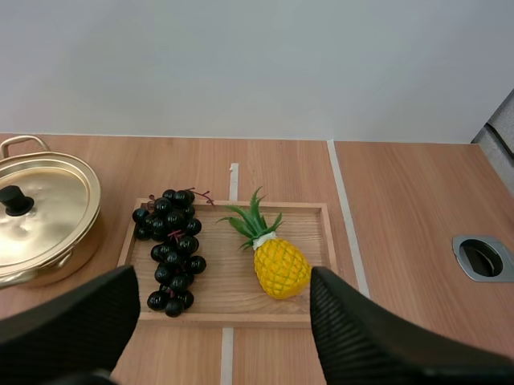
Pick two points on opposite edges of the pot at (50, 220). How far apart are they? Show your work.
True size ~ 16.4 cm
Opposite edges: (51, 151), (51, 281)
Apparent size = 281 - 151 = 130 px
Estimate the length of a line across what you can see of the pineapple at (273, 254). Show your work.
True size ~ 11.0 cm
Opposite edges: (247, 211), (298, 293)
Apparent size = sqrt((298 - 247)**2 + (293 - 211)**2) = 97 px
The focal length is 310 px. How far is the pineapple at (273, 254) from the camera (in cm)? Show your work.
Distance = focal length * true size / apparent size = 310 * 11.0 / 97 = 35.2 cm
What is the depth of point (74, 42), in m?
0.399
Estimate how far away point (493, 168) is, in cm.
52.2
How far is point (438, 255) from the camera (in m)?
0.418
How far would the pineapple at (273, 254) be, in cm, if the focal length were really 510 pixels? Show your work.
Distance = focal length * true size / apparent size = 510 * 11.0 / 97 = 57.8 cm
